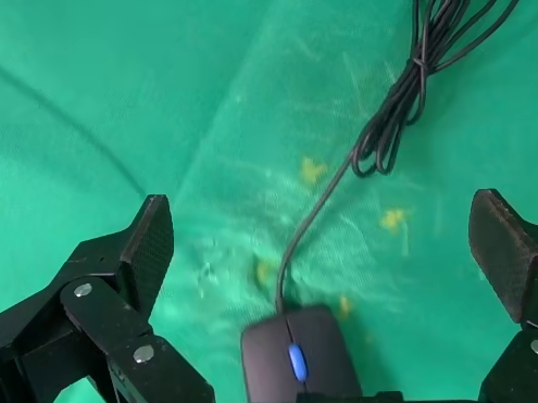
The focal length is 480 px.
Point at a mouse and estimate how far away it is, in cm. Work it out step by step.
Location: (300, 354)
Endpoints: (243, 359), (347, 350)
Size in the image = sqrt((347 - 243)^2 + (359 - 350)^2) = 104 px
Real size ≈ 5.5 cm
Depth = focal length * real size / size in the image = 480 * 5.5 / 104 = 25.4 cm
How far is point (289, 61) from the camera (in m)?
0.228
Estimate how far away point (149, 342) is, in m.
0.083
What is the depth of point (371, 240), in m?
0.260
